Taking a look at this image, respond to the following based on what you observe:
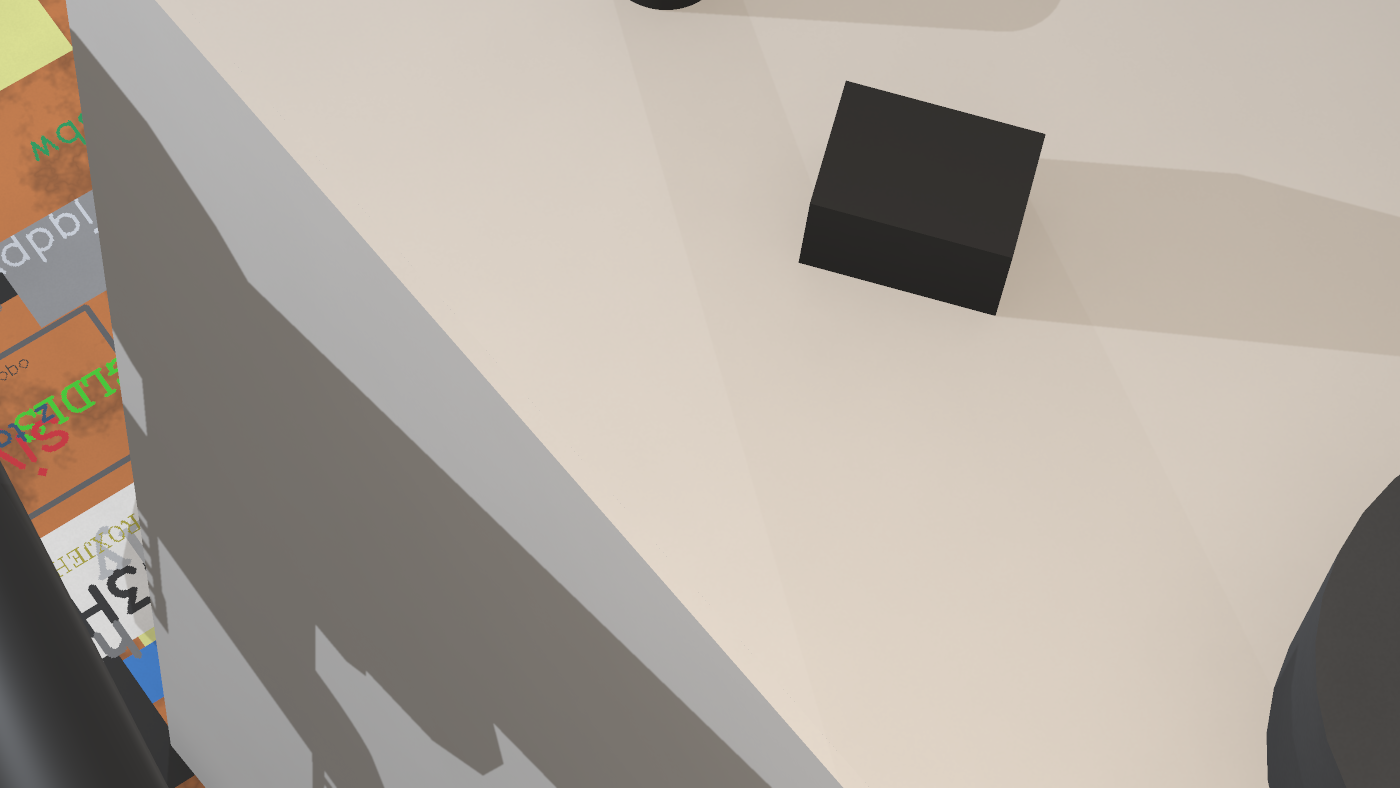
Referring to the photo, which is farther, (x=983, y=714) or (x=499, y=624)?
(x=499, y=624)

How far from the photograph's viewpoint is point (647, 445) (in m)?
0.835

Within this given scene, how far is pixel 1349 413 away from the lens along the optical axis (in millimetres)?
848

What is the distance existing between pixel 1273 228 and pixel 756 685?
0.150 metres

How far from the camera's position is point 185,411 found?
1.066m

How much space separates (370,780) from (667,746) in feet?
0.894

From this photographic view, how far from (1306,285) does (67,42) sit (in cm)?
70.6

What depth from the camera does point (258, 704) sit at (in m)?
1.208

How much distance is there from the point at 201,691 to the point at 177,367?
0.241m

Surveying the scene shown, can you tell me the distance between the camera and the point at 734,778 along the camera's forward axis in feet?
2.829

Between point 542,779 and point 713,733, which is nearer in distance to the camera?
point 713,733

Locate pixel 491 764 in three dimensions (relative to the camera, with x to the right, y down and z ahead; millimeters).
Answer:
(-51, 91, 1024)

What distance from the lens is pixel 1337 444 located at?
84.5 cm

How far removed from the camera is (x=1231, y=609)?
828mm

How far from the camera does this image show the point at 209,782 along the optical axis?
52.85 inches

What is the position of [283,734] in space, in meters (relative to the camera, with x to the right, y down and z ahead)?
(-0.120, 0.098, 1.204)

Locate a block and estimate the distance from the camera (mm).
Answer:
(920, 198), 833 mm

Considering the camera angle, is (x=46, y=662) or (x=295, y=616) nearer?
(x=46, y=662)
